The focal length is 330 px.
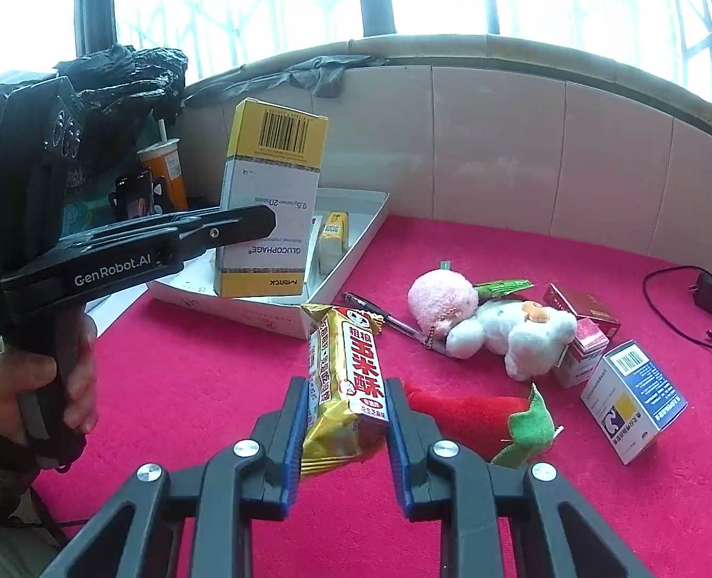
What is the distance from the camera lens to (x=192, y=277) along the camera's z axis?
42.2cm

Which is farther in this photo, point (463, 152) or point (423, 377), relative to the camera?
point (463, 152)

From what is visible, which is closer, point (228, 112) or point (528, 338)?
point (528, 338)

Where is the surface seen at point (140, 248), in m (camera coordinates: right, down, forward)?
(-0.084, -0.017, 0.109)

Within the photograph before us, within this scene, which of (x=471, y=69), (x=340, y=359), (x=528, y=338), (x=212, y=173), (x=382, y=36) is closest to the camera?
(x=340, y=359)

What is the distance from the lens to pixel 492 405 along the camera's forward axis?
0.612ft

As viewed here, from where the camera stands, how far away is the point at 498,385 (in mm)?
252

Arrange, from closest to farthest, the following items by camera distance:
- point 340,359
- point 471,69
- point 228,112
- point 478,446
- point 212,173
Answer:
1. point 340,359
2. point 478,446
3. point 471,69
4. point 228,112
5. point 212,173

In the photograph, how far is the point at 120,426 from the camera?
0.23 metres

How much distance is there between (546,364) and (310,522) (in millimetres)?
207

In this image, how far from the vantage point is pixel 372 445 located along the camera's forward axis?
0.10 metres

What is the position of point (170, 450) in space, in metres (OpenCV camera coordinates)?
(-0.151, 0.131, 0.215)

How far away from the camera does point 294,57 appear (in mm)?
458

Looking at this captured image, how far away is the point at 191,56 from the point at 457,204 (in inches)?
33.46

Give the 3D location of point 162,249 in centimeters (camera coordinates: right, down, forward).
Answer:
(-7.8, -1.7, 11.7)

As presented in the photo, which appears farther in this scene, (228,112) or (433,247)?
(228,112)

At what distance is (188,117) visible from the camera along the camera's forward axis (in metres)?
0.57

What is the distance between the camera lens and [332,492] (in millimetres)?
191

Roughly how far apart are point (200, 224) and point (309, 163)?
2.98 inches

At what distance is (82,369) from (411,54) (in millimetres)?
548

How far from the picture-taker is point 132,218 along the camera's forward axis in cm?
44.4

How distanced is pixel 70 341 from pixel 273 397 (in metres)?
0.17

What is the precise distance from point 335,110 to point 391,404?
499mm
